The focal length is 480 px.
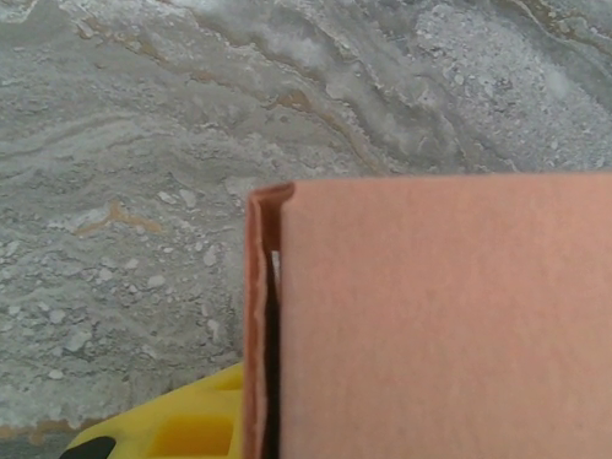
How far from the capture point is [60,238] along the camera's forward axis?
117mm

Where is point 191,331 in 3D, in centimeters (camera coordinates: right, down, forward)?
(-3.0, 2.6, 12.4)

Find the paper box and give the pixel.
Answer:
(469, 344)

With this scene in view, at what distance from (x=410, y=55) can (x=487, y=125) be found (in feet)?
0.12

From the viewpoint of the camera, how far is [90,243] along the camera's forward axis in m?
0.12

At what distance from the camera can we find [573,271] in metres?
0.04

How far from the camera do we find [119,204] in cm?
12.3

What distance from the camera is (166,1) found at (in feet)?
0.45

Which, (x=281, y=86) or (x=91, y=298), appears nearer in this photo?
(x=91, y=298)

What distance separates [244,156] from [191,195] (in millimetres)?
20

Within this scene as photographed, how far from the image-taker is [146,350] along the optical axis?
0.12m

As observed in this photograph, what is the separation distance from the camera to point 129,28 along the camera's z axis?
13.3 centimetres

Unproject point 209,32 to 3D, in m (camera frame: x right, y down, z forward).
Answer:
(-0.029, -0.060, 0.142)

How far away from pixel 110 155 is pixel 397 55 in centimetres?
10.2

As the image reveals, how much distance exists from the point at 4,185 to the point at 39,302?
3.0cm

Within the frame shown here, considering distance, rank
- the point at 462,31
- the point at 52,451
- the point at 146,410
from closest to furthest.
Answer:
the point at 146,410, the point at 52,451, the point at 462,31

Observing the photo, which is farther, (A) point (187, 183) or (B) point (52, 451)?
(A) point (187, 183)

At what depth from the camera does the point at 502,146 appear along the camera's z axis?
0.17m
